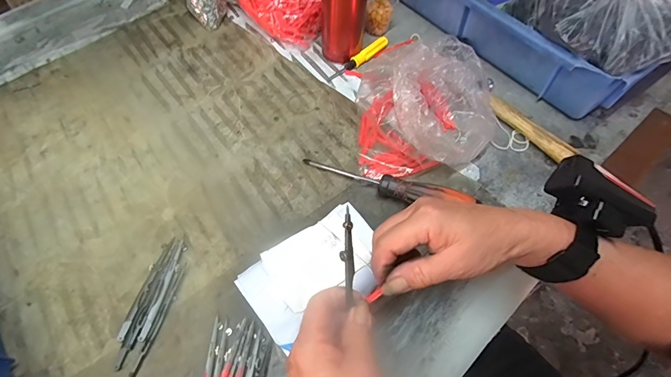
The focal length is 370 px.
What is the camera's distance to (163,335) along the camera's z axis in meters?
0.34

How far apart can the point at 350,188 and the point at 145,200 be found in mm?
237

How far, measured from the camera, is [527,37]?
0.46 m

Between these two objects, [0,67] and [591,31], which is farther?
[0,67]

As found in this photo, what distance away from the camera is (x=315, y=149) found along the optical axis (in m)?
0.46

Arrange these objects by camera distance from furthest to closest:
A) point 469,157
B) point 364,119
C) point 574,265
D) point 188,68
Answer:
point 188,68
point 364,119
point 469,157
point 574,265

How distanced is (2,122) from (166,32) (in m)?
0.25

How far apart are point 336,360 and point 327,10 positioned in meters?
0.43

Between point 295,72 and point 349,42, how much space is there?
87mm

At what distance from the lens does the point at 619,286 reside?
0.893ft

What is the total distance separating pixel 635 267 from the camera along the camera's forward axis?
0.27m

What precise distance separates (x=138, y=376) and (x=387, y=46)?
1.715 feet

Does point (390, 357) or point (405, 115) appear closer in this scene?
point (390, 357)

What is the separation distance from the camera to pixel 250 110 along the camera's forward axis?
0.50 m

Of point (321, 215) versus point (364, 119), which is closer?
point (321, 215)

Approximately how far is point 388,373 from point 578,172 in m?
0.22

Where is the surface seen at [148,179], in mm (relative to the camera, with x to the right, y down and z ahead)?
(-223, -10, 434)

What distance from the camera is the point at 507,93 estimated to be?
1.671ft

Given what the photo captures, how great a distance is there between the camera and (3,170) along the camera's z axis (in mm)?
436

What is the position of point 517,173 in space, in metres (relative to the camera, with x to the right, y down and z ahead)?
(0.215, -0.018, 0.443)

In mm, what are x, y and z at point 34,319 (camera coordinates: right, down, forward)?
(-292, 127, 346)

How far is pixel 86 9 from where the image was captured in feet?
1.95

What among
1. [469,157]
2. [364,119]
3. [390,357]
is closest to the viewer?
[390,357]
